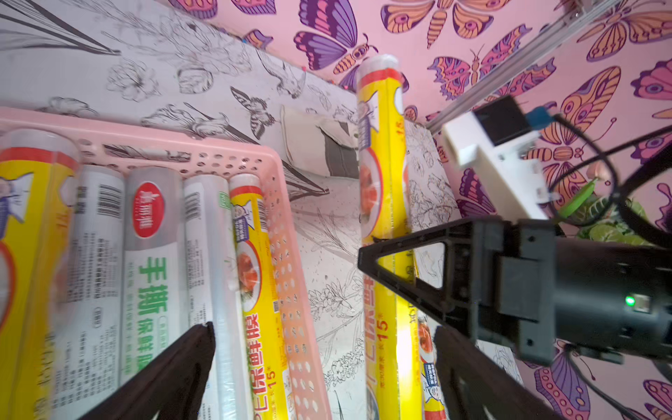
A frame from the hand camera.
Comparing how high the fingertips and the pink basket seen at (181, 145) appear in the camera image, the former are lower.
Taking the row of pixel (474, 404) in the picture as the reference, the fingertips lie above it.
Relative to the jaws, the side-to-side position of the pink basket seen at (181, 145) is 0.137m to the left.
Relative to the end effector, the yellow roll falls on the right.
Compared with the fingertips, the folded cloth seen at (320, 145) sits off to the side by 0.009m to the left.
